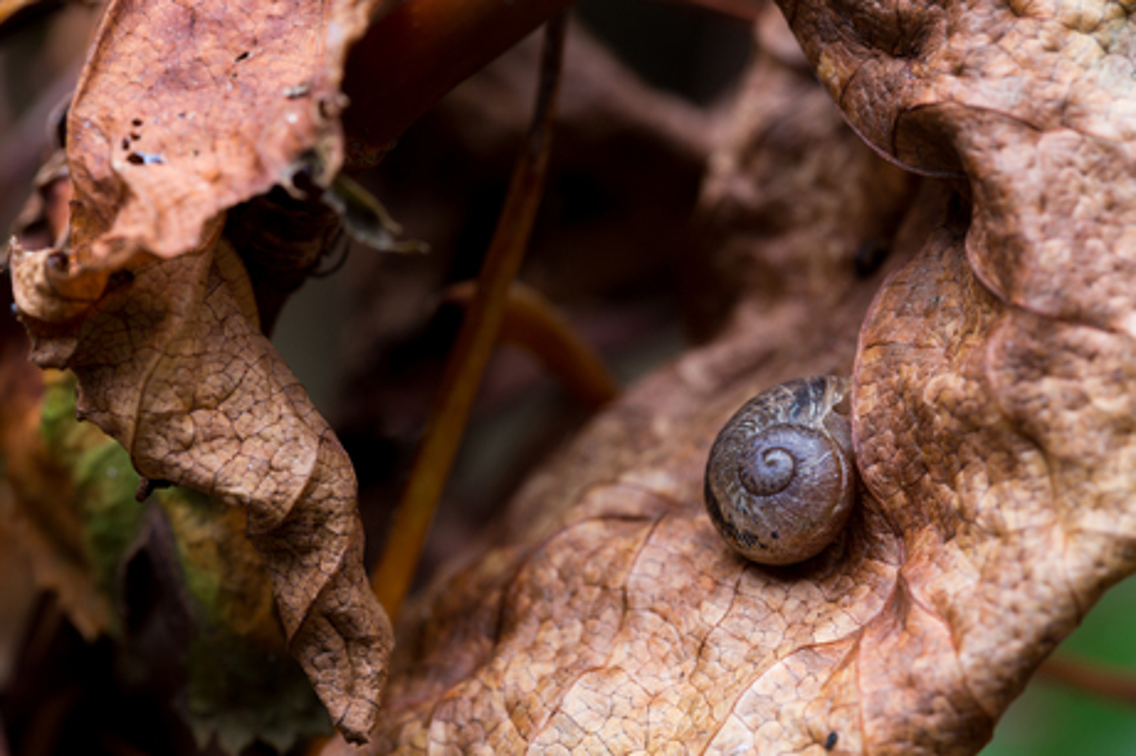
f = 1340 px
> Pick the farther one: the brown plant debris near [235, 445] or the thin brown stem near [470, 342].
The thin brown stem, by depth.
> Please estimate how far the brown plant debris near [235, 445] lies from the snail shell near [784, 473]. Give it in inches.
The distance is about 1.6 in.
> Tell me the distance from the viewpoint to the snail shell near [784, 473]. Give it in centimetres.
The camera is 10.4 cm from the snail shell near [784, 473].
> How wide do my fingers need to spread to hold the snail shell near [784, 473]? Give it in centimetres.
Approximately 1.5 cm.
